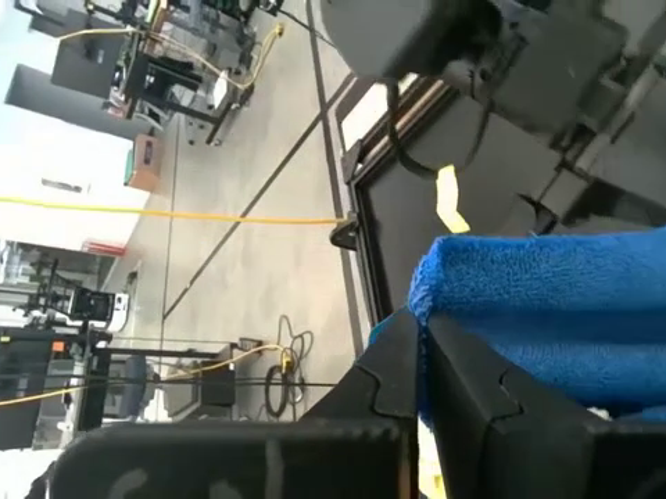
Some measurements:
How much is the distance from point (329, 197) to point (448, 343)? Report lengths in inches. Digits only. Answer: 103.3
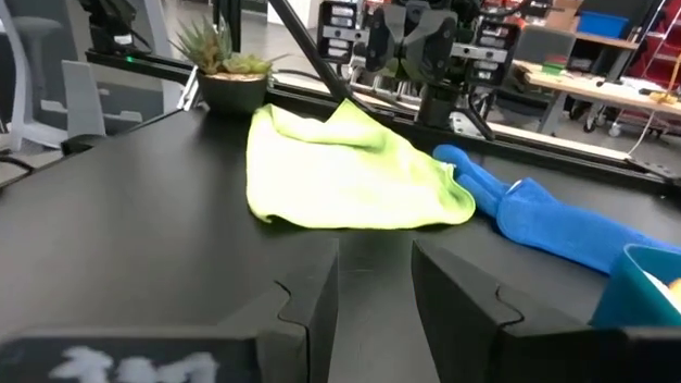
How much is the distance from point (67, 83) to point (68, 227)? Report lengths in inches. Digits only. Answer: 39.7
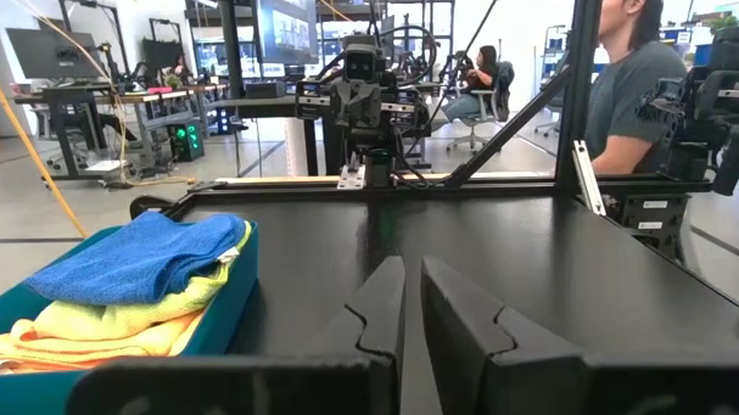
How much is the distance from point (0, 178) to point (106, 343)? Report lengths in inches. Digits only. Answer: 217.8
